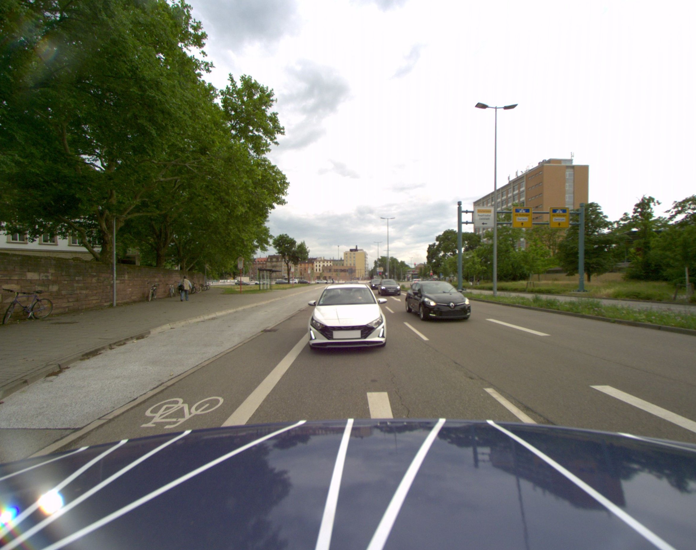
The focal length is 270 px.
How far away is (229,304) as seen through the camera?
652 inches

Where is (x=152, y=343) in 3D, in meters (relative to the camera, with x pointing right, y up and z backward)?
(-5.45, -1.91, -7.59)

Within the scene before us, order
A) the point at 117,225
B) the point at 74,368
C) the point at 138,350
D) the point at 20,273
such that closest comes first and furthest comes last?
the point at 74,368
the point at 138,350
the point at 20,273
the point at 117,225

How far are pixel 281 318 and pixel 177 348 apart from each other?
19.2ft

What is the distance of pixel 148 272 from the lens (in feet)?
57.6

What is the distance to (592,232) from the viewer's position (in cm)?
3572

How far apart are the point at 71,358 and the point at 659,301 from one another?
27.3m

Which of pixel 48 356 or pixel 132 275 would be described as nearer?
pixel 48 356

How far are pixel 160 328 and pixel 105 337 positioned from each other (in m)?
1.56

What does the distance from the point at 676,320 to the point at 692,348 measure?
9.59 feet

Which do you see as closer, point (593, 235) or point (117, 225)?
point (117, 225)

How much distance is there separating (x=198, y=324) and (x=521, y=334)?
11.1m

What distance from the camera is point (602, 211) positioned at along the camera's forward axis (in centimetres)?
3458

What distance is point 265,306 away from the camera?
17.5m

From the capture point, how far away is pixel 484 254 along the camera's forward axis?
52.1 metres

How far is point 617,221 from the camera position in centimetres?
3468

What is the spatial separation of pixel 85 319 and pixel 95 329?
8.62 ft

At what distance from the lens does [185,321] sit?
33.4 ft

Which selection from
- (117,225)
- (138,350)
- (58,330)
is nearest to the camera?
(138,350)

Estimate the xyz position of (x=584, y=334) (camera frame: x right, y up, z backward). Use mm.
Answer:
(6441, -1638, -7243)

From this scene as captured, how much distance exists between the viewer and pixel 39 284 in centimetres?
989

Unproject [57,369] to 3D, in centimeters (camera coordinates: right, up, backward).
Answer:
(-536, -175, -502)
